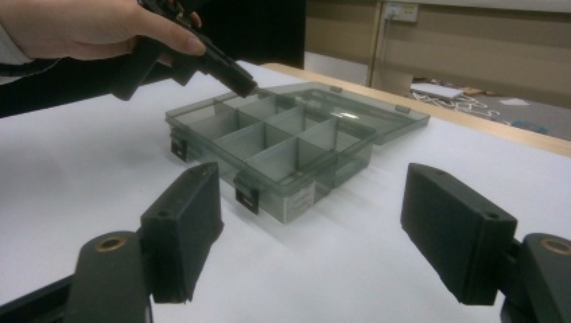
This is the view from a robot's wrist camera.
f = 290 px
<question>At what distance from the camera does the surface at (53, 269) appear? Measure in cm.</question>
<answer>20.7 cm</answer>
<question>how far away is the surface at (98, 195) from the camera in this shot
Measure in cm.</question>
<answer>27.3 cm</answer>
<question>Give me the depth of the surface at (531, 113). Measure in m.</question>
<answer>1.925 m</answer>
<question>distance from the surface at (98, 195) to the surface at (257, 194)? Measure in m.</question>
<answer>0.158 m</answer>
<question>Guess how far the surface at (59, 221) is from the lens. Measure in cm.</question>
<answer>24.6 cm</answer>
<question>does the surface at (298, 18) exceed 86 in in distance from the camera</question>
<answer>nope</answer>
